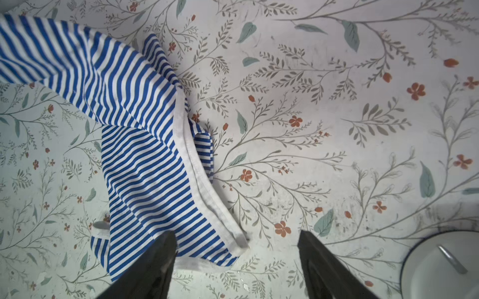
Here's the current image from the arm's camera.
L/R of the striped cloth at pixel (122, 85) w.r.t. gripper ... Left
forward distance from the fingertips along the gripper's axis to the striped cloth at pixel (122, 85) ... 0.167 m
